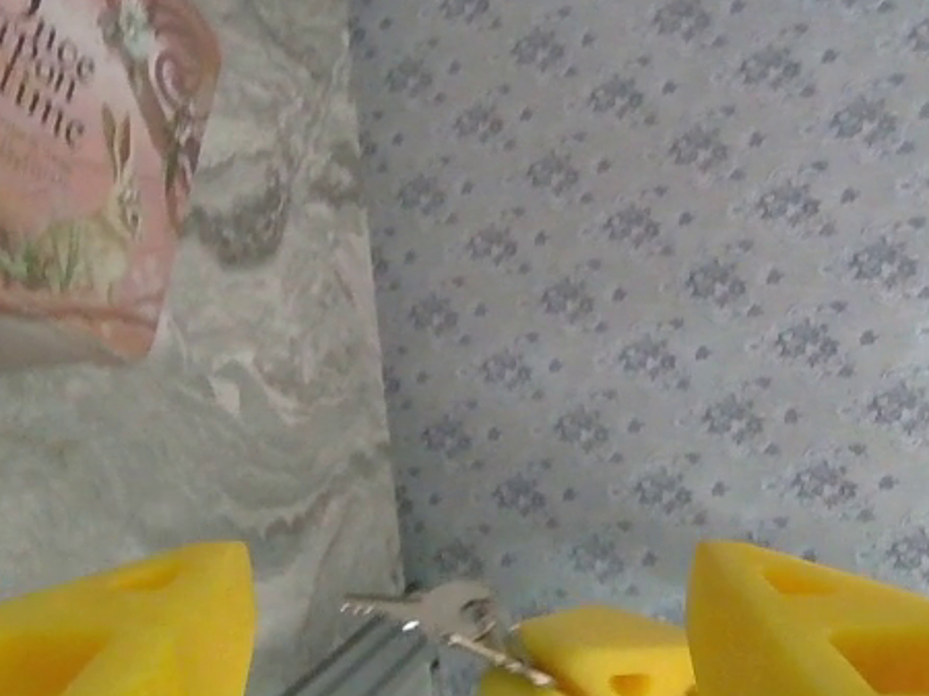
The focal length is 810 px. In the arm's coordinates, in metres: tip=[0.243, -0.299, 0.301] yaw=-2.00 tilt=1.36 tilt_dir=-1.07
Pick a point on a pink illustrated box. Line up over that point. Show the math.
Pink illustrated box: at (5, 71)
Where the gripper would land: left of the picture
Offset right in the picture ≈ 0.058 m
Offset up in the picture ≈ 0.181 m
Picture right, in the arm's axes = (cos(yaw), sin(yaw)) = (cos(-2.00), sin(-2.00)) = (-0.416, -0.909)
Picture up, in the arm's axes = (-sin(yaw), cos(yaw)) = (0.909, -0.416)
Move = offset right · picture right + offset up · picture up = 0.058 · (-0.416, -0.909) + 0.181 · (0.909, -0.416) = (0.140, -0.128) m
Target = tip + move = (0.243, -0.299) + (0.140, -0.128) = (0.383, -0.427) m
Length of the move = √(0.140² + (-0.128)²) = 0.190 m
Lined up before moving (within 0.02 m)? 0.190 ≥ 0.02, so no
